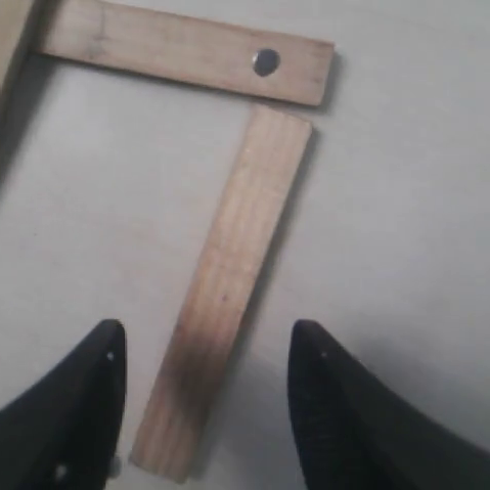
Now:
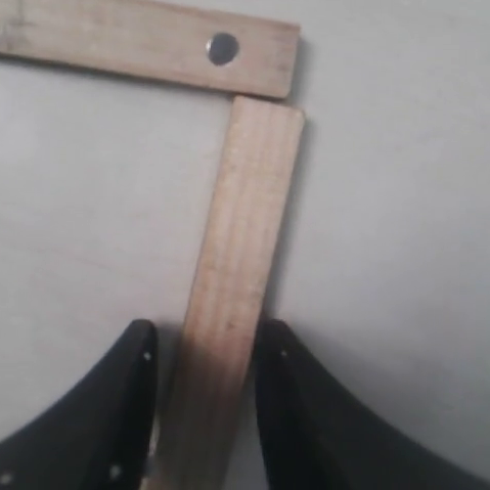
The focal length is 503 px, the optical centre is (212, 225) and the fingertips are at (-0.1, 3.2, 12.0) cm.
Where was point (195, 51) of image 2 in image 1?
[243, 64]
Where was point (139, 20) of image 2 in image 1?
[198, 37]
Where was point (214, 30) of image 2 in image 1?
[260, 46]
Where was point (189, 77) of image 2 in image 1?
[237, 85]
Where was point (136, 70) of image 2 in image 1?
[192, 78]
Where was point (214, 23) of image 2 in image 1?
[260, 39]
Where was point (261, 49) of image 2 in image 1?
[299, 63]
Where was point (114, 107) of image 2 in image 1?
[169, 109]
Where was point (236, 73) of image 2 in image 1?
[277, 83]
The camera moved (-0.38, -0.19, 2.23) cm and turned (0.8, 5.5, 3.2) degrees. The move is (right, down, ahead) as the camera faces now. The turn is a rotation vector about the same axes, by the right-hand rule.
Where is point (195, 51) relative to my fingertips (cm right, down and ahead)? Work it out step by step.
In image 1: (243, 64)
Lens distortion: small
With the camera's turn undone = (243, 64) rotated by (-0.8, -5.5, -3.2) degrees = (186, 72)
Parallax in y = 72 − 51 = 21 px
Pixels from centre = 72 − 225 = -153 px
Depth = (focal length × move down − pixels from centre × move ahead) / parallax = (503 × (-0.19) − (-153) × 2.23) / 21 = (-95.57 − (-341.19)) / 21 = 245.62 / 21 = 11.7 cm
Right of the camera = (x − centre x) × depth / focal length = (195 − 212) × 11.7 / 503 = -0.4 cm
Down from the camera = (y − centre y) × depth / focal length = (51 − 225) × 11.7 / 503 = -4.0 cm
From the fingertips = (right, down, depth) − fingertips = (-0.4, -4.0, 11.7) − (-0.1, 3.2, 12.0) = (-0.3, -7.2, -0.3) cm
If I closed now, would that point be between the fingertips? no
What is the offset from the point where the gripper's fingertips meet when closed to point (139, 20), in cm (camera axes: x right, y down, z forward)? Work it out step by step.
In image 1: (198, 37)
Lens distortion: small
With the camera's turn undone = (198, 37) rotated by (-0.8, -5.5, -3.2) degrees = (139, 46)
Parallax in y = 46 − 20 = 26 px
Pixels from centre = 46 − 225 = -179 px
Depth = (focal length × move down − pixels from centre × move ahead) / parallax = (503 × (-0.19) − (-179) × 2.23) / 26 = (-95.57 − (-399.17)) / 26 = 303.6 / 26 = 11.7 cm
Right of the camera = (x − centre x) × depth / focal length = (139 − 212) × 11.7 / 503 = -1.7 cm
Down from the camera = (y − centre y) × depth / focal length = (20 − 225) × 11.7 / 503 = -4.8 cm
From the fingertips = (right, down, depth) − fingertips = (-1.7, -4.8, 11.7) − (-0.1, 3.2, 12.0) = (-1.6, -8.0, -0.3) cm
If I closed now, would that point be between the fingertips? no
